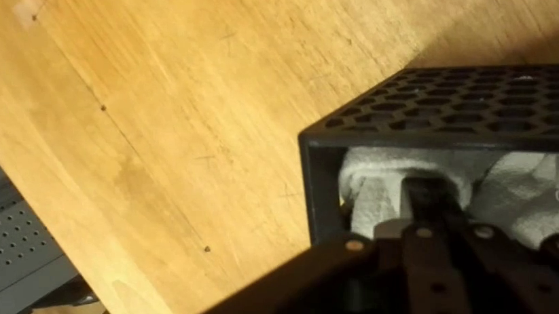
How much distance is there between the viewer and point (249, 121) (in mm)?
340

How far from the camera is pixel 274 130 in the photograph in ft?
1.093

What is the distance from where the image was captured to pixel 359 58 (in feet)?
0.943

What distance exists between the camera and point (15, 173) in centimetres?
48.3

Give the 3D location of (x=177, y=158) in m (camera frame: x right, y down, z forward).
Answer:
(-0.075, 0.001, 0.383)

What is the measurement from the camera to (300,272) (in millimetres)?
110

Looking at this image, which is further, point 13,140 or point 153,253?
point 13,140

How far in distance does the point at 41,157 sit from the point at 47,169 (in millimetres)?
12

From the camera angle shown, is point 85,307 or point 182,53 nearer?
point 182,53

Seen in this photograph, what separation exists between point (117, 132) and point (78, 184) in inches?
2.93

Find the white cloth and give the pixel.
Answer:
(543, 195)

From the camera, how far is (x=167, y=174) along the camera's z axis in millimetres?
394

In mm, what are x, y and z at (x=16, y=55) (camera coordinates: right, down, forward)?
(-212, -83, 430)

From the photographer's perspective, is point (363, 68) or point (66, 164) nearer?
point (363, 68)

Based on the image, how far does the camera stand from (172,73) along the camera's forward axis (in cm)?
35.9

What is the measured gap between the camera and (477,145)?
0.141 metres

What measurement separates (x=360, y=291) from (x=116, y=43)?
1.021 ft

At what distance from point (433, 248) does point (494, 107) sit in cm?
7.6
